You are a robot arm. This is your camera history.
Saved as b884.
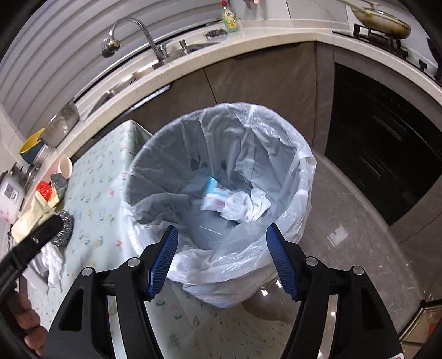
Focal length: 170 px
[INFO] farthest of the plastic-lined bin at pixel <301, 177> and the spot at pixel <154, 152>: The spot at pixel <154, 152>
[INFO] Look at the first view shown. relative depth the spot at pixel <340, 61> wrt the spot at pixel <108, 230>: 22.0 centimeters
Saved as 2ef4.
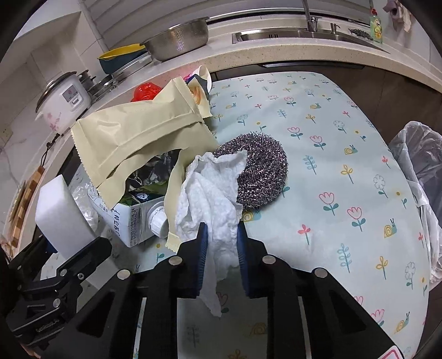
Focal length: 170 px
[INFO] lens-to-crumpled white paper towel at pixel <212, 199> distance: 12.2 centimeters
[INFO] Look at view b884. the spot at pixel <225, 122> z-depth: 28.3 centimeters
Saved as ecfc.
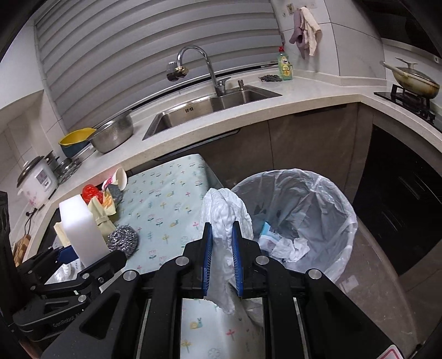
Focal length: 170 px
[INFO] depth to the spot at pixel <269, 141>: 58.9 centimeters
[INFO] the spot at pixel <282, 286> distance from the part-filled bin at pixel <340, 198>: 27.6 centimeters
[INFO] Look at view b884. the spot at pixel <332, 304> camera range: 53.2 centimeters
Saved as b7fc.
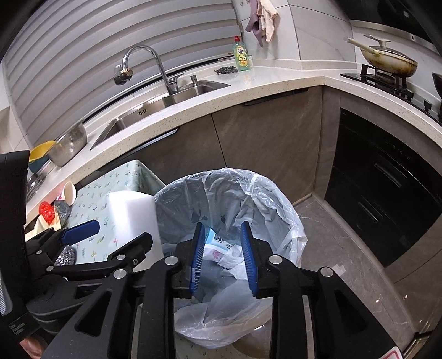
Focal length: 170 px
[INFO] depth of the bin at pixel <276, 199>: 23.8 centimeters
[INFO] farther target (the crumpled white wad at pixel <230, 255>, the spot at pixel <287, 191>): The spot at pixel <287, 191>
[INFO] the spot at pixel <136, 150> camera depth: 45.6 centimeters
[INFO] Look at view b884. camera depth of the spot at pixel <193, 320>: 17.0 centimeters
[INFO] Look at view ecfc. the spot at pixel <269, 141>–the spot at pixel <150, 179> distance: 42.4 centimeters
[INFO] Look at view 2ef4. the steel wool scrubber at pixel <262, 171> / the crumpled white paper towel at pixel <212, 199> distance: 4.5 centimeters
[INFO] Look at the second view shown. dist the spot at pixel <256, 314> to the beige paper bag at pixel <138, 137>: 16.3 centimeters
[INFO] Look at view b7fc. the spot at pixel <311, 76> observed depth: 49.9 centimeters
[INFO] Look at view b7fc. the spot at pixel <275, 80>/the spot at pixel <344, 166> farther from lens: The spot at pixel <344, 166>
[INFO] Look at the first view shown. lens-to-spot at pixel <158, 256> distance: 8.0 centimeters
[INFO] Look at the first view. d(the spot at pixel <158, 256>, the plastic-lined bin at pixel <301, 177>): 14.9 centimeters
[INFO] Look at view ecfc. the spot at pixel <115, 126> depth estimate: 60.5 centimeters
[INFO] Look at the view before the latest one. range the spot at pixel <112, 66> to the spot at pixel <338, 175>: 149.9 centimeters
